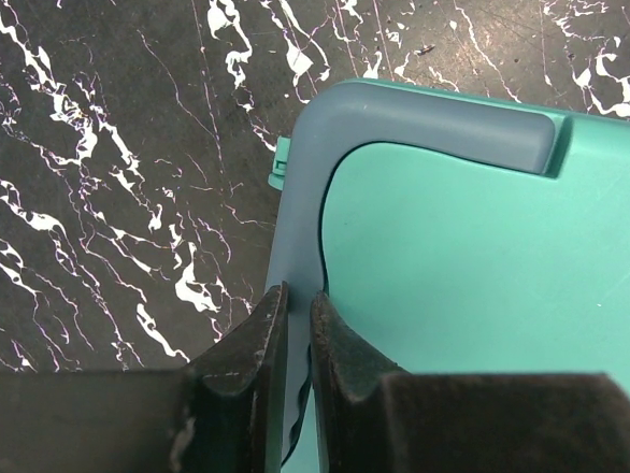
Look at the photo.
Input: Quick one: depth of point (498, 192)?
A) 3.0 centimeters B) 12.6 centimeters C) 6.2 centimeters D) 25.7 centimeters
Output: B) 12.6 centimeters
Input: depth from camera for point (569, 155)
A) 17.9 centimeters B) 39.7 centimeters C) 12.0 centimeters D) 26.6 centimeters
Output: C) 12.0 centimeters
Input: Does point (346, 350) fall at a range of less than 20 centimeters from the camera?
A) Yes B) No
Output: A) Yes
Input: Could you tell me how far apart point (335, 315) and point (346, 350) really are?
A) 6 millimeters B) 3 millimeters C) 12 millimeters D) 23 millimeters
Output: D) 23 millimeters
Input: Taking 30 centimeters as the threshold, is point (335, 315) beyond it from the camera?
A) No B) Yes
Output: A) No
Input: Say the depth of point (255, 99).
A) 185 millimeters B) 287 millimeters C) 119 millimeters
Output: B) 287 millimeters
